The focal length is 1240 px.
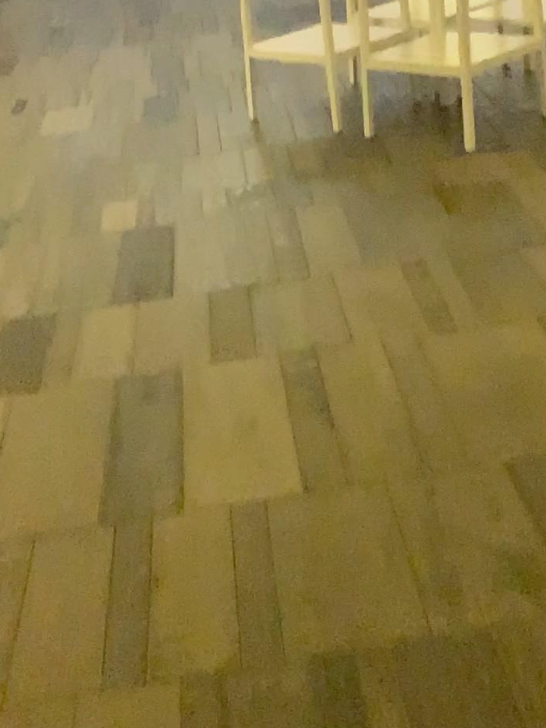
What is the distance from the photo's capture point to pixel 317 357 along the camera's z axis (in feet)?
9.09

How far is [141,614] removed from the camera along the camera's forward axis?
2.00 metres

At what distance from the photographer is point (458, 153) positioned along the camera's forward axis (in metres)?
3.98

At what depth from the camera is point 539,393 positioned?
250 cm

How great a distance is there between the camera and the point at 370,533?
2.12m

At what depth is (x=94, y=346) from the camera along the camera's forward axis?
2.98m

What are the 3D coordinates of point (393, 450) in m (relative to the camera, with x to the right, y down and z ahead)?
(0.23, 0.17, 2.36)

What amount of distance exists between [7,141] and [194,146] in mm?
842

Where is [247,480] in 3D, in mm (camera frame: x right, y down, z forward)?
(-47, 216, 2329)

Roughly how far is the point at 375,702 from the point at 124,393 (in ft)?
3.77

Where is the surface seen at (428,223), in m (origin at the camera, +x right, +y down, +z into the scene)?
(0.44, -0.39, 3.45)

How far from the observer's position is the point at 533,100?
14.3ft

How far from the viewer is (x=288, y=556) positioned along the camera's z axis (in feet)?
6.87

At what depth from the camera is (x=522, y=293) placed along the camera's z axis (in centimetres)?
295
